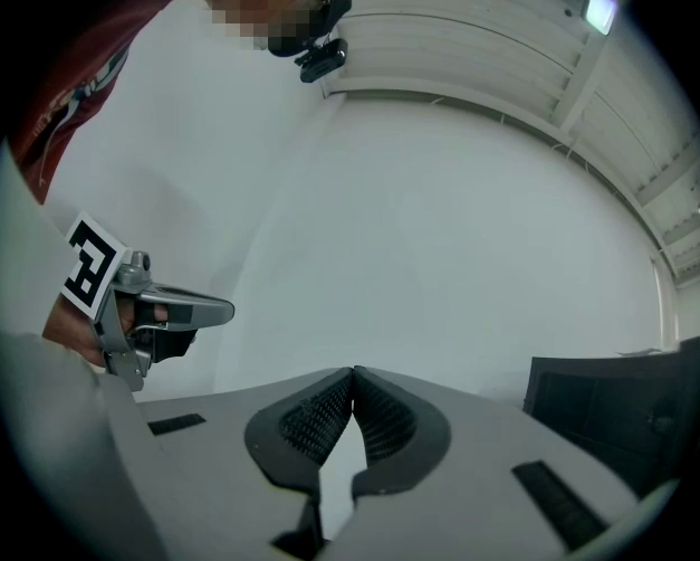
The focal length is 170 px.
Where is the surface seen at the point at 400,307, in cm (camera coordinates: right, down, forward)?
(17.6, 9.6, 57.2)

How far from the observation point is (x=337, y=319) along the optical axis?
580mm

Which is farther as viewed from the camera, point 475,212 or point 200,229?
point 475,212

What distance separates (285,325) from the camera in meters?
0.588

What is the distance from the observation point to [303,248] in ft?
2.288

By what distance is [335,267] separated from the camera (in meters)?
0.651

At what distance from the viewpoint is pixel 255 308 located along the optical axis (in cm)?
62.1

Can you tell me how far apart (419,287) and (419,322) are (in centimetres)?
12.6

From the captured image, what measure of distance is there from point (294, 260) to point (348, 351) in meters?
0.417

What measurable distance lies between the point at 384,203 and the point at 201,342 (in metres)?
1.016

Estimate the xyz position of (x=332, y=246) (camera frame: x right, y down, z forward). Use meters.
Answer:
(-0.074, -0.141, 0.687)

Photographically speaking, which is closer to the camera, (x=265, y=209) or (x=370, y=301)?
(x=370, y=301)

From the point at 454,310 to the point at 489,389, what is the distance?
31.2cm

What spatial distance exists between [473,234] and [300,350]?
866 millimetres

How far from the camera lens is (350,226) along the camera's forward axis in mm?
716

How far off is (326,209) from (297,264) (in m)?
0.305

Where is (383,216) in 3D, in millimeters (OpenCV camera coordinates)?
(150, -288, 720)

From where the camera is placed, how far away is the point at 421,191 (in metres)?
0.758

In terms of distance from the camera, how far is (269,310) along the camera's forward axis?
614 millimetres

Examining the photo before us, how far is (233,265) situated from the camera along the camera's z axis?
0.686 m
